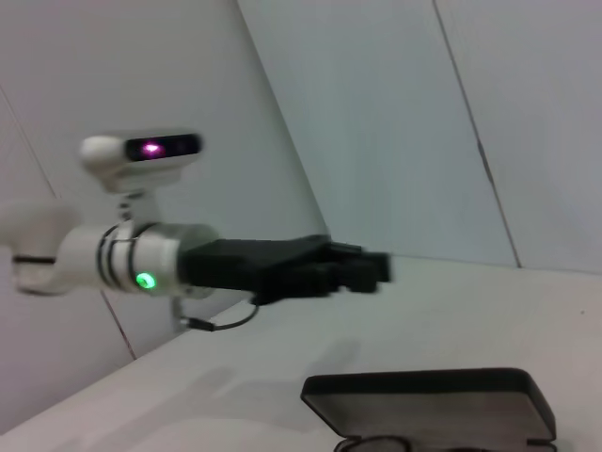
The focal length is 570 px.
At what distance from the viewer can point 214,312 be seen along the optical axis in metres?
0.947

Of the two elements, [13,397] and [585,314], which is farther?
[13,397]

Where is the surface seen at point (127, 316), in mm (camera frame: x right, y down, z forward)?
(-279, 139, 889)

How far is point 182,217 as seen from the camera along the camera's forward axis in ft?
3.056

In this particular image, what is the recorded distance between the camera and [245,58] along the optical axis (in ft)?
3.211

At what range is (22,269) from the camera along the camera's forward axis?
0.484 meters

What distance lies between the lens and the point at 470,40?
581 mm

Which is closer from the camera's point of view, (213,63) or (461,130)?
(461,130)

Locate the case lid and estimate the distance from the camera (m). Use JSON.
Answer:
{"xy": [429, 395], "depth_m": 0.350}

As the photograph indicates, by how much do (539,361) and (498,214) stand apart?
0.218 meters

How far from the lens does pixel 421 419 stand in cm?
37.6

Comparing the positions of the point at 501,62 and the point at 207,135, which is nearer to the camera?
the point at 501,62

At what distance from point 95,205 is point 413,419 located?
64.7 centimetres

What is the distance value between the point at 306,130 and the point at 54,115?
38.4 cm

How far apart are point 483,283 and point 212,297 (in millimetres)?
466

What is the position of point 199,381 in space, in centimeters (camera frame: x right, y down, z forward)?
(-12.9, 18.5, 68.7)

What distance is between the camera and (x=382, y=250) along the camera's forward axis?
2.946 feet

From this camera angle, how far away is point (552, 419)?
1.159 feet
